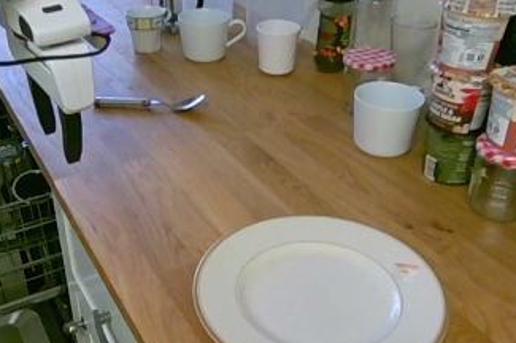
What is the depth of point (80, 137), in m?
0.769
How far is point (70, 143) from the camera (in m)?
0.768
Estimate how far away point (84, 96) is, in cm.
68.8
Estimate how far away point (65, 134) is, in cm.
75.3
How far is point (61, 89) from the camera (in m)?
0.671
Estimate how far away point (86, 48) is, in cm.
67.1
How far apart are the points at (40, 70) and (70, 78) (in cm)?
7.7
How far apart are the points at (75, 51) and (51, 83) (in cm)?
5.7
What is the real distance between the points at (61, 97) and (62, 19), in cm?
8.4
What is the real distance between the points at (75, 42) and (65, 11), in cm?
3.3
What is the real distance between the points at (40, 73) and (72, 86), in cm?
8.0
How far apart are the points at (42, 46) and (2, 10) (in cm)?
7.3
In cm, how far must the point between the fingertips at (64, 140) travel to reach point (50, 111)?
4.8
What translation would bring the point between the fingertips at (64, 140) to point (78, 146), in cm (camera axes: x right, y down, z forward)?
2.9, 1.1, -4.1
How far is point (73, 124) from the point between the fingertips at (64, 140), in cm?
7.7
